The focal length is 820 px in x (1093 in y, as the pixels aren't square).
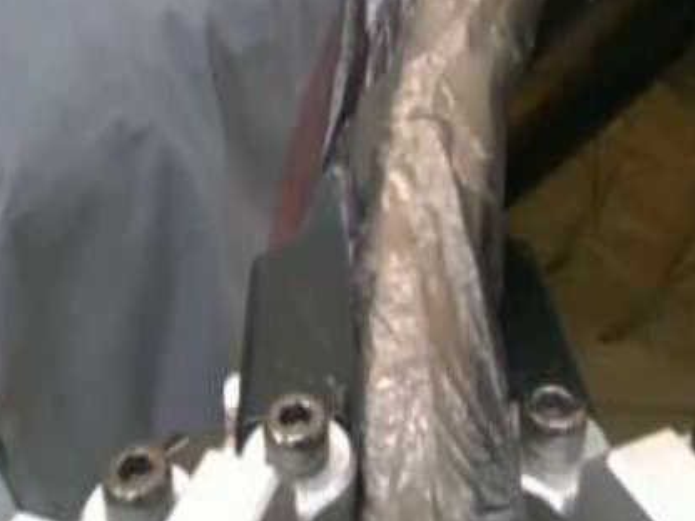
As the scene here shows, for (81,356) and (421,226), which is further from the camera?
(81,356)

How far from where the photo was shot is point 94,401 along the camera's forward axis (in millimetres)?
402

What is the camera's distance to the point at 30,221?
0.34 m

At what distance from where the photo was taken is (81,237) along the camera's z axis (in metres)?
0.36

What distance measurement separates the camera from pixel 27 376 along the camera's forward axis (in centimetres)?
36.4

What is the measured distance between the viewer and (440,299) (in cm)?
9.9

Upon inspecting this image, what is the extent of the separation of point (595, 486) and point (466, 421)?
0.01m

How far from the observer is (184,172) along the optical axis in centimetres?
40.0

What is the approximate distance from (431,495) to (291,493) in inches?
0.61

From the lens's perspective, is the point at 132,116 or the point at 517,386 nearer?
the point at 517,386

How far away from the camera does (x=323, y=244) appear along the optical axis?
0.417ft

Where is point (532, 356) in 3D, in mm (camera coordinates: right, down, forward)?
(25, 10, 113)

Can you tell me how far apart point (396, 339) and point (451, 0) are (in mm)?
37

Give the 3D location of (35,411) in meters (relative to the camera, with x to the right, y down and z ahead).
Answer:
(-0.143, 0.052, 0.375)

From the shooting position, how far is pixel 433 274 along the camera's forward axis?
100 millimetres

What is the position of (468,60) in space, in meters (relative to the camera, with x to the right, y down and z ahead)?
(0.016, -0.020, 0.109)

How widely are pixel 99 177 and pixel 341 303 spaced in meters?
0.27

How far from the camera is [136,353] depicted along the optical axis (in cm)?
41.1

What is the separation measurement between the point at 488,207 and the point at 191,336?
0.35 metres

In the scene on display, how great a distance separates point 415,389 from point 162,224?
317 mm

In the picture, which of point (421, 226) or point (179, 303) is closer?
point (421, 226)
